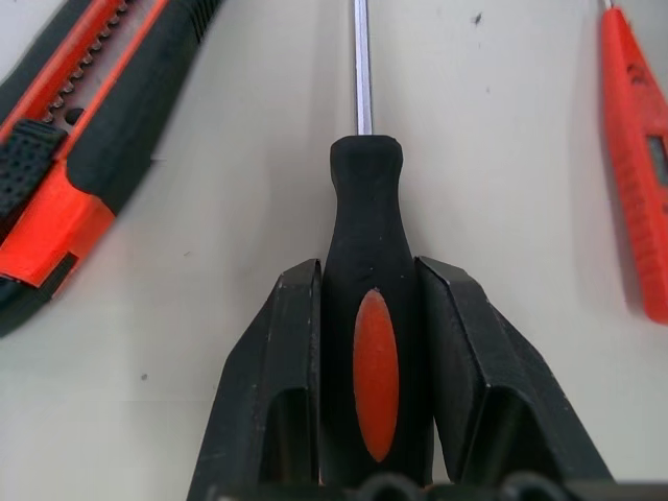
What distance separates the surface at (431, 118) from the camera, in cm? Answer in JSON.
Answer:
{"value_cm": 11.7}
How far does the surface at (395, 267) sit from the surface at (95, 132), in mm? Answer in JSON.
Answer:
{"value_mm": 74}
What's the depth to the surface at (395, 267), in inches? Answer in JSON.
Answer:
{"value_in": 3.3}
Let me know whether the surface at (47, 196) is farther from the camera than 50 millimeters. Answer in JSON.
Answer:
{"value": true}
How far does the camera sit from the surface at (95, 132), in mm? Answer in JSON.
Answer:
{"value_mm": 94}
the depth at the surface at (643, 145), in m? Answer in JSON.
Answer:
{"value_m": 0.112}
